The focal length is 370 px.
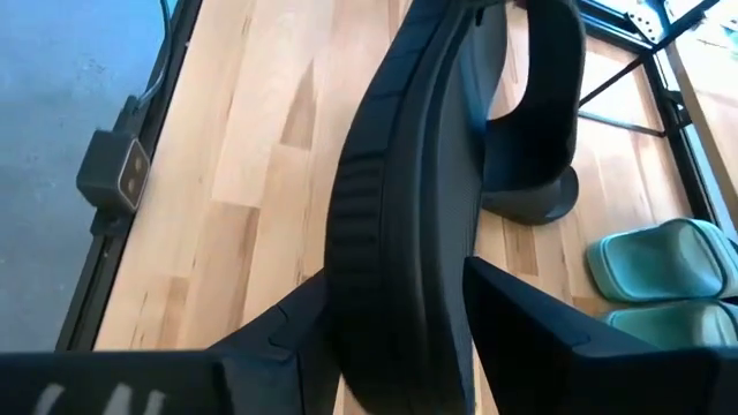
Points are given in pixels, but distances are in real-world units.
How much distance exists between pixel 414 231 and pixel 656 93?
78.8cm

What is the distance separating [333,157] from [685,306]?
450mm

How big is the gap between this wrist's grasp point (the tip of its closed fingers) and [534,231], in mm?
375

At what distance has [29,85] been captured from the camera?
107.0cm

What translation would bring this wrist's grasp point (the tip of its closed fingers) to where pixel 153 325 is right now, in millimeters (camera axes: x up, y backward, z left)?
(-67, -163, 174)

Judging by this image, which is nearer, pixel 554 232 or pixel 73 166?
pixel 554 232

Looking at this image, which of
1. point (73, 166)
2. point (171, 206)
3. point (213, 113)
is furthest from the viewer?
point (73, 166)

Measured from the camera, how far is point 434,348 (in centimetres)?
7.3

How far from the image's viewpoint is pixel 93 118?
1102mm

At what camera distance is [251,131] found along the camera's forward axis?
357 millimetres

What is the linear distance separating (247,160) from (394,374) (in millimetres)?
307

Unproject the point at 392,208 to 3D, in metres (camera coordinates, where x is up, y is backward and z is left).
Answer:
(0.000, -0.073, -0.003)

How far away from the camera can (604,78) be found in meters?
0.620

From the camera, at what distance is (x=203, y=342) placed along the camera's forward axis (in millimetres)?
279

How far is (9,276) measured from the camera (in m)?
0.900

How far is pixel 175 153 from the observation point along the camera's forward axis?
32.4cm

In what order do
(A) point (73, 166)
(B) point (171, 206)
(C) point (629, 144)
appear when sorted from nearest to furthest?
(B) point (171, 206) < (C) point (629, 144) < (A) point (73, 166)

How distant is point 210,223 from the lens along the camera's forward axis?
1.025 ft

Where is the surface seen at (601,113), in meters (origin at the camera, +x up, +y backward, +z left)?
(0.150, -0.580, -0.350)

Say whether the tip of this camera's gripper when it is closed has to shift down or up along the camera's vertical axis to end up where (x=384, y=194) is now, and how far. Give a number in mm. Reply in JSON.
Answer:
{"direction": "up", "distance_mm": 22}

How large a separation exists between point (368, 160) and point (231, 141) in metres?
0.304

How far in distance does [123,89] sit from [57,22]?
0.297m

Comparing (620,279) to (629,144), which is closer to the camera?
(620,279)

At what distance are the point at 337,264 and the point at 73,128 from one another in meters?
1.345

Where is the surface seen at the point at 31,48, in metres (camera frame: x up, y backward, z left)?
(0.481, -1.110, 1.032)

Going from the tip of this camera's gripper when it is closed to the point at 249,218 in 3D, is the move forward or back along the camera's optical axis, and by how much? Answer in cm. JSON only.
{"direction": "forward", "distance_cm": 21.7}

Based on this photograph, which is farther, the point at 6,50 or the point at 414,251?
the point at 6,50
